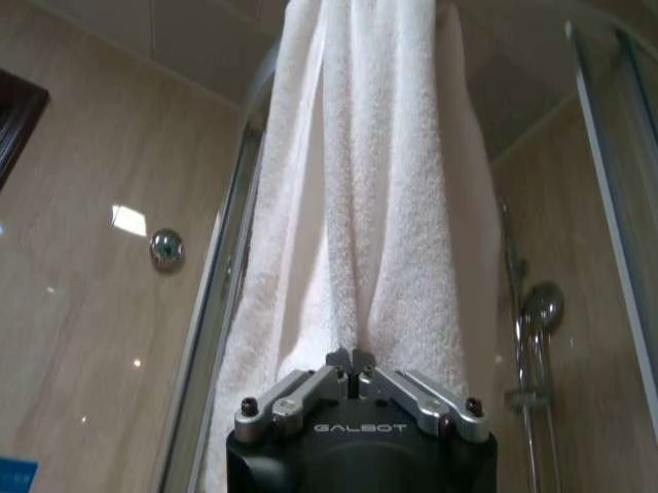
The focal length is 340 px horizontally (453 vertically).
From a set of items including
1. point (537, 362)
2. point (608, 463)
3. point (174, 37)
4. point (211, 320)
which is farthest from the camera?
point (174, 37)

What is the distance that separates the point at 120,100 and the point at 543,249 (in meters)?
1.305

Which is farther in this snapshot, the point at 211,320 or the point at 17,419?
the point at 17,419

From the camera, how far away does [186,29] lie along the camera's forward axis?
0.991 meters

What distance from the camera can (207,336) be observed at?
51.2cm

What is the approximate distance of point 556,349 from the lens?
86.3 centimetres

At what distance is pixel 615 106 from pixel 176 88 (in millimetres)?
1115

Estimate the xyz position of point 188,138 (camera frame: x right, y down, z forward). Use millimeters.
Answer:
(-445, -267, 1045)

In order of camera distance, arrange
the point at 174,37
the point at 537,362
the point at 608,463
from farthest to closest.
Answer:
the point at 174,37 → the point at 537,362 → the point at 608,463

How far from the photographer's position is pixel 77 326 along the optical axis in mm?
800

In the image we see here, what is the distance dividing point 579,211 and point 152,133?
1243 mm

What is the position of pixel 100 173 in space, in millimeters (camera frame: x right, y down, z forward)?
(-637, -163, 919)

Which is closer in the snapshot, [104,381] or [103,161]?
[104,381]

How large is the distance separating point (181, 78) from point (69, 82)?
11.84 inches

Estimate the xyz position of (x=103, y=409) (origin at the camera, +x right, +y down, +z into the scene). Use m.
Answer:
(-0.528, 0.275, 0.771)

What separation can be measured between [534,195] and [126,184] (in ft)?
4.020

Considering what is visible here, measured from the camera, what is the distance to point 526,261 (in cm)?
102.4

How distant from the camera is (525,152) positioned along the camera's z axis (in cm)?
111.3

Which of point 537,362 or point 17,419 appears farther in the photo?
point 537,362

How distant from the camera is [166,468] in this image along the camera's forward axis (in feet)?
1.493

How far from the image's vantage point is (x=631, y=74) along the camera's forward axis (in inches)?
18.00

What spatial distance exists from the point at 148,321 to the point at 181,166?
36.2 cm

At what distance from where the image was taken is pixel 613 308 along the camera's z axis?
78.8 cm
